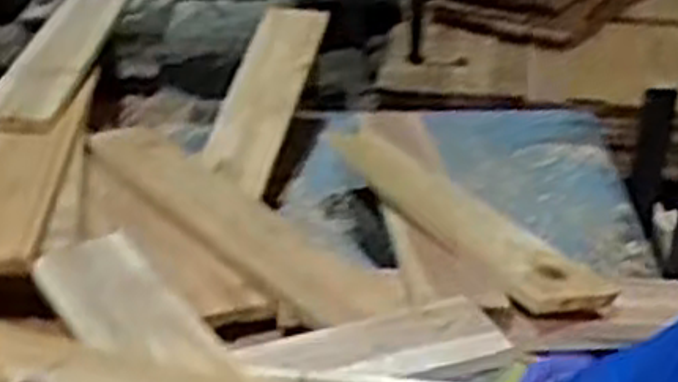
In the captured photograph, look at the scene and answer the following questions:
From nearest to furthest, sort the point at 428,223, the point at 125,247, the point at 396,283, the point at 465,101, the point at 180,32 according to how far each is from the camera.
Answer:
1. the point at 125,247
2. the point at 396,283
3. the point at 428,223
4. the point at 180,32
5. the point at 465,101

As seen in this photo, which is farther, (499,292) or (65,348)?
(499,292)

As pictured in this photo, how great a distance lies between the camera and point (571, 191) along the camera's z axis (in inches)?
46.27

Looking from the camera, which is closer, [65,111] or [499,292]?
[499,292]

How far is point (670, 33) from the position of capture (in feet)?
8.106

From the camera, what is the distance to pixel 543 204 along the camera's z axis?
1147 mm

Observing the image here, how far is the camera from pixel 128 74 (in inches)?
55.46

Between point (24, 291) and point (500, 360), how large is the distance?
0.395m

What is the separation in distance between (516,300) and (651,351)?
22.32 inches

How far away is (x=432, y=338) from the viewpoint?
805mm

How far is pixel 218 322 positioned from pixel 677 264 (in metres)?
0.401

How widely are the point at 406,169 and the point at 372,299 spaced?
0.351 metres

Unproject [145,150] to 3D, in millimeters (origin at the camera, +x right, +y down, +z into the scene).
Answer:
(-205, -43, 1150)

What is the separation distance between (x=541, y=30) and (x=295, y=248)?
1458 millimetres

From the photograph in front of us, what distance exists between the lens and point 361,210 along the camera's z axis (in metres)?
1.170

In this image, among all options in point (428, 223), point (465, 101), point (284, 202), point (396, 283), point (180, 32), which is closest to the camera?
point (396, 283)

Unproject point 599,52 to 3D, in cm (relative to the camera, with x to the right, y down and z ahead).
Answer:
(57.3, -30.3, 243.3)

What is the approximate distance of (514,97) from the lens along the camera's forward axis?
2.254m

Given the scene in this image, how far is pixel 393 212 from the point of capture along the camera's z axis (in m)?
1.110

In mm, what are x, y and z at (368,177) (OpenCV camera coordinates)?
(32, -15, 1218)

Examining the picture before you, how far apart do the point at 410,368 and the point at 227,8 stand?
769mm

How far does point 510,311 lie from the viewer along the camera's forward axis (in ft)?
2.914

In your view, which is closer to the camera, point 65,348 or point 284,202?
point 65,348
